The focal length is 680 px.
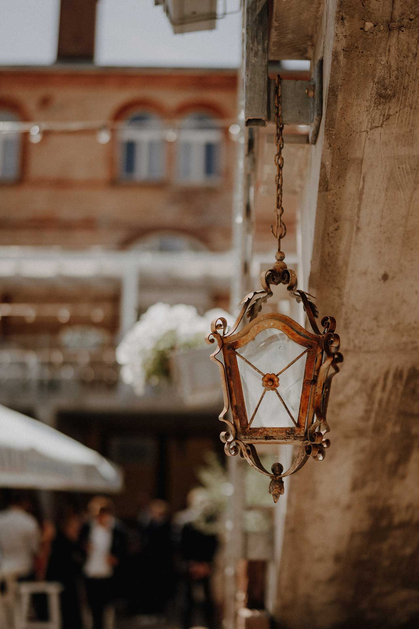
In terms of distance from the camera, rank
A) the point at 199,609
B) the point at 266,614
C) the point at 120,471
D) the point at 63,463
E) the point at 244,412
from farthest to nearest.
1. the point at 120,471
2. the point at 199,609
3. the point at 63,463
4. the point at 266,614
5. the point at 244,412

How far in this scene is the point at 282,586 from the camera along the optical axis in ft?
13.2

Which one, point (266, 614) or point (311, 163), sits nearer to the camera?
point (311, 163)

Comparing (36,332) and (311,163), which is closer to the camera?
(311,163)

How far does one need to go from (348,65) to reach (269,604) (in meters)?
3.44

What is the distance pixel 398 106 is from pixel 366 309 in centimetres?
88

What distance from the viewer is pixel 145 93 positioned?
1738 cm

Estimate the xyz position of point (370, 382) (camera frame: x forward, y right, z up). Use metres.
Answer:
(3.18, 0.75, -0.32)

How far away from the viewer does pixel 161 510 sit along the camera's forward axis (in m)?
9.08

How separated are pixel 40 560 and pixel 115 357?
5383 mm

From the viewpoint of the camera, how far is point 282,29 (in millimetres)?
2961

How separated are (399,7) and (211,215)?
48.3 ft

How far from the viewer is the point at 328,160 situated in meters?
2.56

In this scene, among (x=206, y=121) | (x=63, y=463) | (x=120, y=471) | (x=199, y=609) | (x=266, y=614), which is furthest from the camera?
(x=120, y=471)

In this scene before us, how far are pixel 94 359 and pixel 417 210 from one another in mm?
11456

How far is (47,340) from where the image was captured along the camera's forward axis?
14.8 meters

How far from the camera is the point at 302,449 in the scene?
2.25 m

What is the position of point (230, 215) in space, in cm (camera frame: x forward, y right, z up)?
(1686, 52, 246)

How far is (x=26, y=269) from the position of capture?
13906 mm

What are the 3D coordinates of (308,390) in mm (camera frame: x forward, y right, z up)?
(2271, 331, -254)

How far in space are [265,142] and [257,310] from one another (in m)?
0.98

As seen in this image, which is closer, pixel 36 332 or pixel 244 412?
pixel 244 412

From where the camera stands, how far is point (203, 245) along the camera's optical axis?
16859 millimetres
